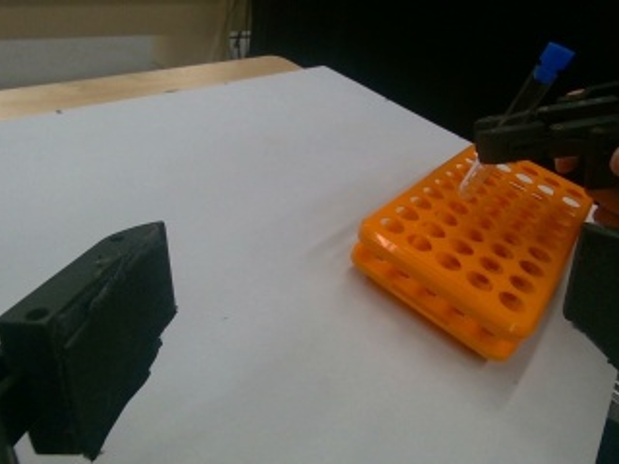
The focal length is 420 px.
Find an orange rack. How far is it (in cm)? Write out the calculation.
Position in the image: (465, 254)
Endpoints: (391, 201), (555, 283)
Span in the image = sqrt((555 - 391)^2 + (283 - 201)^2) = 183 px
Physical span ≈ 12.5 cm
Distance = focal length * physical span / span in the image = 420 * 12.5 / 183 = 28.7 cm
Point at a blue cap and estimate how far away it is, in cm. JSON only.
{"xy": [556, 55], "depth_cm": 24.5}
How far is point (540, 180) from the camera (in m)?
0.402
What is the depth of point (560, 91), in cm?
97.0
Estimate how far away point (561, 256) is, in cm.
30.8
